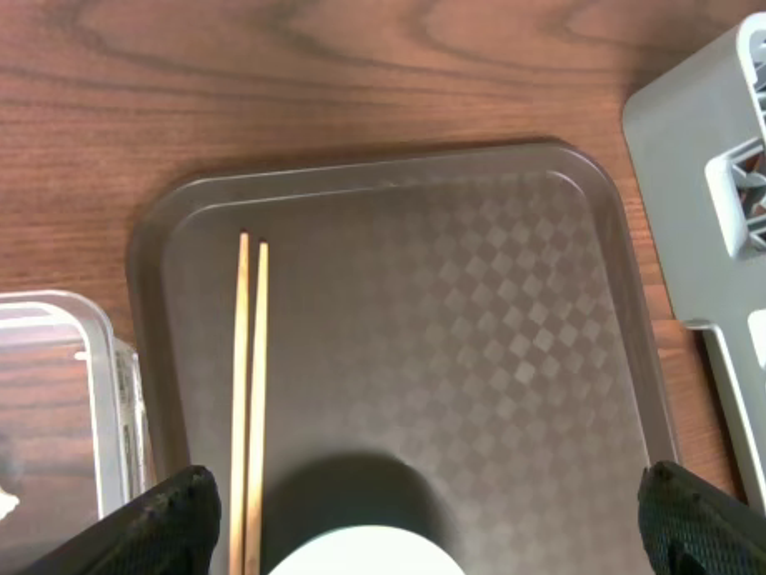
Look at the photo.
Along where the gripper points, the separation between its tips and the brown tray near (468, 427) is 0.188 metres.
To reach the brown tray near (468, 427), the hand has to go right.
